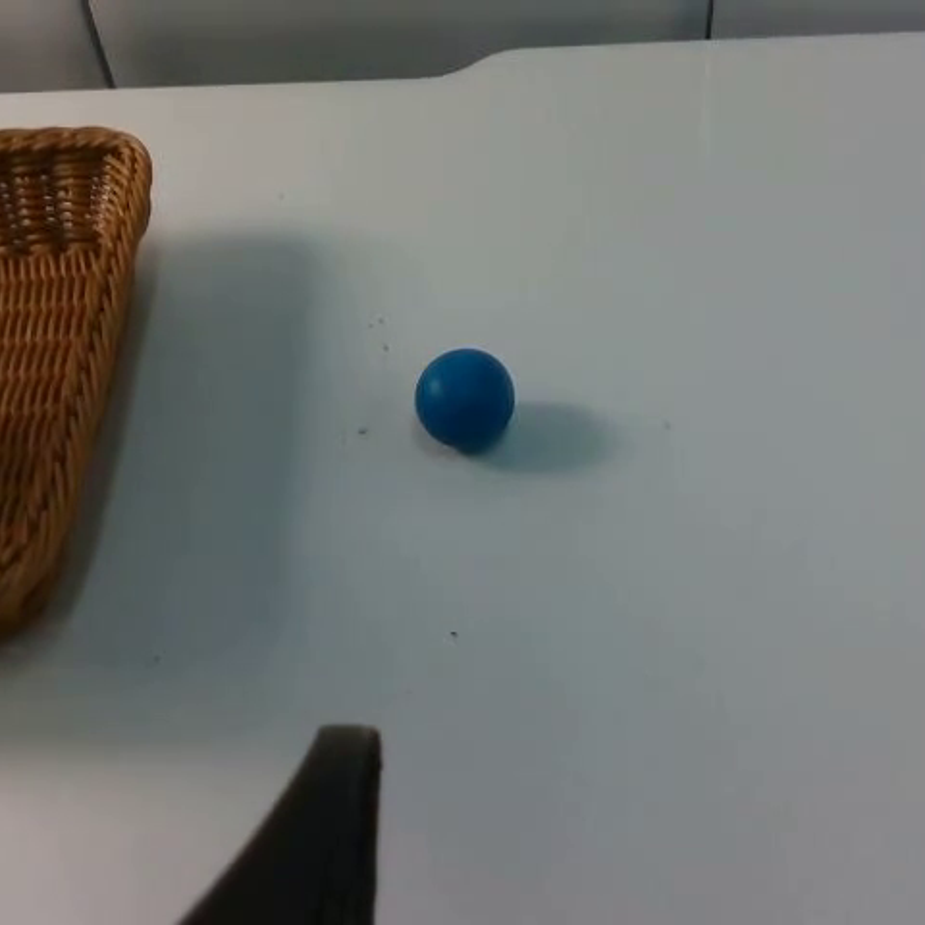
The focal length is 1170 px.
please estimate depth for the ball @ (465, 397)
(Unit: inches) 19.9 inches.
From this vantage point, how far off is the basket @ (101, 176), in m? 0.621 meters.
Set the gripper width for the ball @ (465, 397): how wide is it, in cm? 4.4 centimeters.
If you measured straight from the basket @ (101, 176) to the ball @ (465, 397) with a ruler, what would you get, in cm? 25.4 centimeters.
